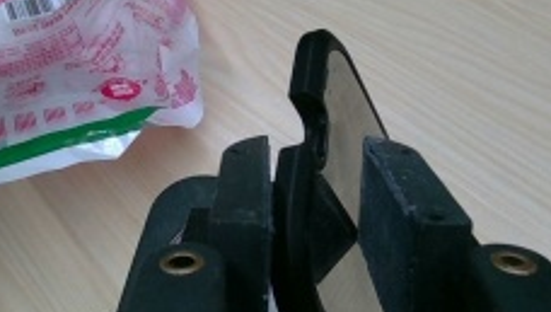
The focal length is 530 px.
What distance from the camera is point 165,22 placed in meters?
0.292

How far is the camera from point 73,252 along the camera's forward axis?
255 millimetres

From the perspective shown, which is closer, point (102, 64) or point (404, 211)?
point (404, 211)

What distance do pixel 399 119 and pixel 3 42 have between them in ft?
0.797

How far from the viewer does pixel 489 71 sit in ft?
1.093

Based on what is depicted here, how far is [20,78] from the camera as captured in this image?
0.283 m

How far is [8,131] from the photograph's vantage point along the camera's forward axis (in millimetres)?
226

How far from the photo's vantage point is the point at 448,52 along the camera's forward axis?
13.52 inches

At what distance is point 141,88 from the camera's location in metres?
0.252

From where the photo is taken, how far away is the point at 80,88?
0.254 meters

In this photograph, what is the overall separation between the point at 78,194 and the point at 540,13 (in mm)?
328

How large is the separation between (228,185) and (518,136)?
25.9 centimetres

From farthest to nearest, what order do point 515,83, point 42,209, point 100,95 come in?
point 515,83, point 42,209, point 100,95

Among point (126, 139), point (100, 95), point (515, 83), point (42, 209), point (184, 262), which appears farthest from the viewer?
point (515, 83)

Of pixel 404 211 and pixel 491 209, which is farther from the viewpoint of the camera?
pixel 491 209

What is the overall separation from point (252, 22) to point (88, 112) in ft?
0.532

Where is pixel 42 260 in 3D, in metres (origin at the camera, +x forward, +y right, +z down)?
(0.253, -0.113, 0.050)

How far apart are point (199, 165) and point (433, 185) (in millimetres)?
212

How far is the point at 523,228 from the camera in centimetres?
26.4

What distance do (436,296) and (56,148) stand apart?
179 mm

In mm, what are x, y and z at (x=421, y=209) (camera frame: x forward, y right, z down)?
(78, 22, 8)

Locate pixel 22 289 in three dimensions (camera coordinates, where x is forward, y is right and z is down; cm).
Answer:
(24.4, -11.8, 6.2)

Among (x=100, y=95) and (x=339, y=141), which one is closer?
(x=339, y=141)
